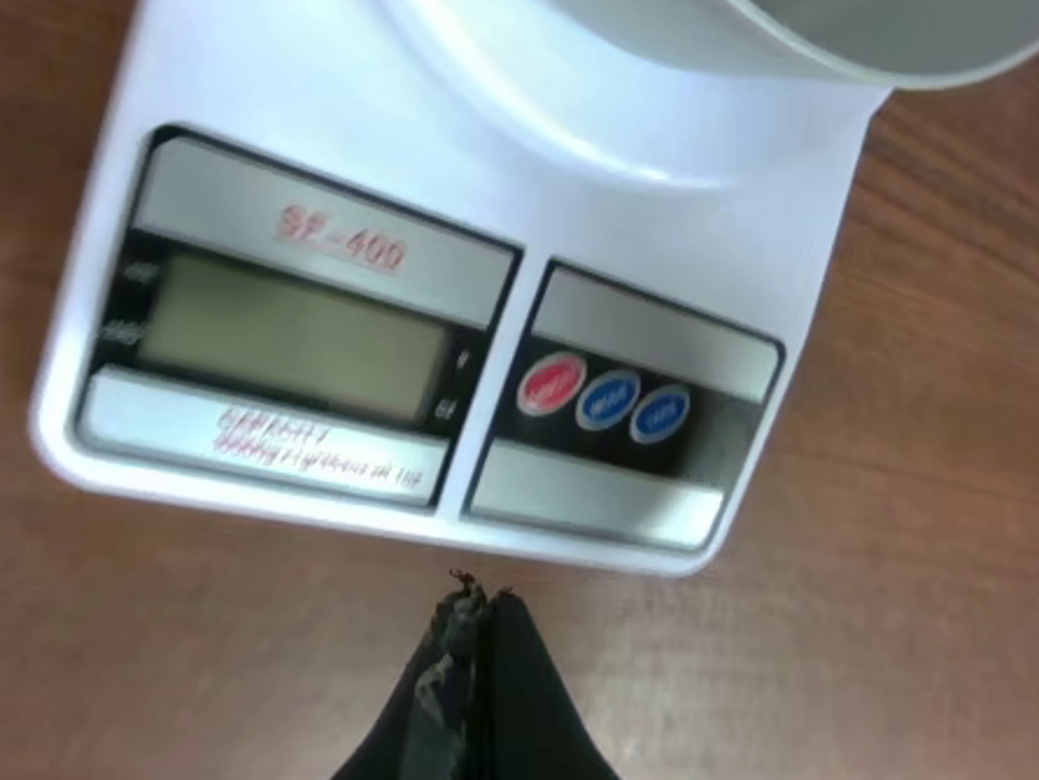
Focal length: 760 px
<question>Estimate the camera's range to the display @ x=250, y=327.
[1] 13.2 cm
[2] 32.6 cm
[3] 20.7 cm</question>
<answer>[1]</answer>
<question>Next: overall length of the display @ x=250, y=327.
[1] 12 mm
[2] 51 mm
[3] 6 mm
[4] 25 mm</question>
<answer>[2]</answer>
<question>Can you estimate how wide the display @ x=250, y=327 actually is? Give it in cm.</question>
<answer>1.9 cm</answer>
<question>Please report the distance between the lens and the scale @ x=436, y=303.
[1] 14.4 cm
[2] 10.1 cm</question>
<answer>[1]</answer>
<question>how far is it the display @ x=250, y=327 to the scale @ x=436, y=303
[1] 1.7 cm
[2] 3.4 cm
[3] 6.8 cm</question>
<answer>[2]</answer>
